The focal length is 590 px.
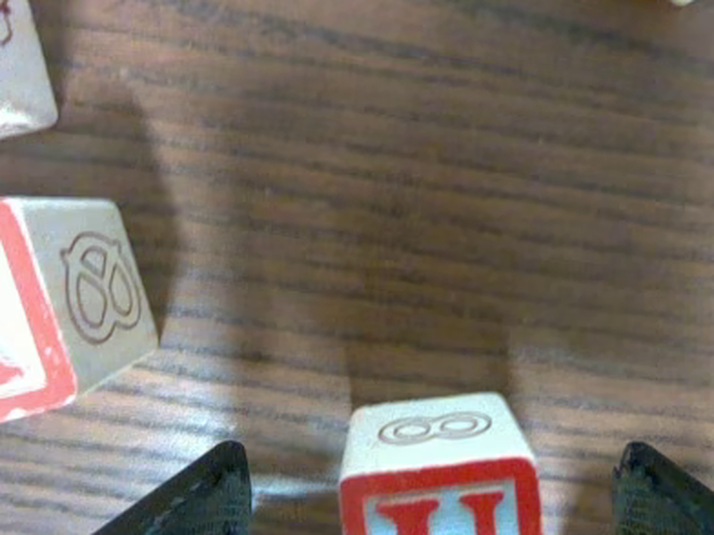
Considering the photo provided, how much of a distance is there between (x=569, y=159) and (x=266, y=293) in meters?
0.064

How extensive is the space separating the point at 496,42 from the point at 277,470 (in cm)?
9.4

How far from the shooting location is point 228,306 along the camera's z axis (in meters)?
0.118

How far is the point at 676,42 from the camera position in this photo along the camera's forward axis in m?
0.108

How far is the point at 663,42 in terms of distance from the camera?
108 millimetres

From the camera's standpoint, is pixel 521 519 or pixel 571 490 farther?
pixel 571 490

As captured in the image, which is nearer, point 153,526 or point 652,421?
point 153,526

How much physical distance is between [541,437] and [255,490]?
0.059m

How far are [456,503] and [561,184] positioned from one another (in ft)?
0.205

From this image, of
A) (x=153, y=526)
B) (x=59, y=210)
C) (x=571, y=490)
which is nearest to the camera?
(x=153, y=526)

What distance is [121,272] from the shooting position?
0.111m

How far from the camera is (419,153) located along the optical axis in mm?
113

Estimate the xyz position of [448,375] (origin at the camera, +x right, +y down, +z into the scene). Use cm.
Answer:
(1.9, 2.2, 11.7)

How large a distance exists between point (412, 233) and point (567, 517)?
6.7cm

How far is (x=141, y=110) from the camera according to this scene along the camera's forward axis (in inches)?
4.56

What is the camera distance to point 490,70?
0.111 m

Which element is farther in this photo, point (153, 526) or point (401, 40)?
point (401, 40)

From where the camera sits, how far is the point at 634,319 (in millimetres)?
114

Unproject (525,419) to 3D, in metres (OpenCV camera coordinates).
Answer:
(0.034, 0.031, 0.117)

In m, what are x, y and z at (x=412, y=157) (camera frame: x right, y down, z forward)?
(0.011, -0.021, 0.113)

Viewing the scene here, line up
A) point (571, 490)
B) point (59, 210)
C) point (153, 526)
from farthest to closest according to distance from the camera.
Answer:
point (571, 490) → point (59, 210) → point (153, 526)

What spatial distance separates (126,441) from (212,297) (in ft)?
0.110

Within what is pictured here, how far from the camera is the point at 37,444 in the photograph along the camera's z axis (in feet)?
0.404
